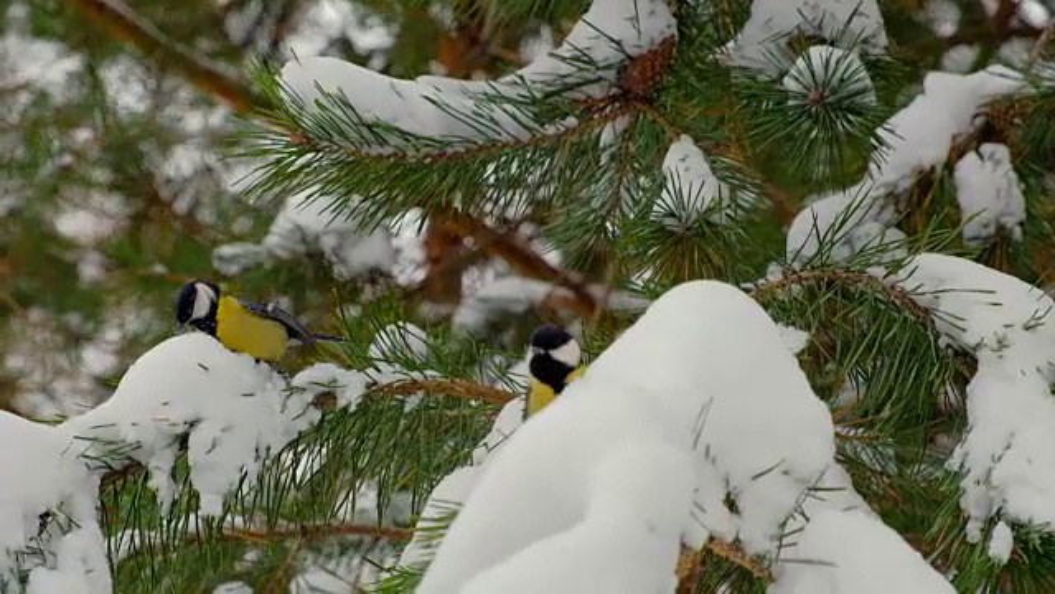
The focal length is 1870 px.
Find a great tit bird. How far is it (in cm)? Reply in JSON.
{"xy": [243, 322], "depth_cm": 135.7}
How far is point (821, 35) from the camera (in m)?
1.188
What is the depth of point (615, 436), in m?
0.733
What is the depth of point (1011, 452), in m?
0.866
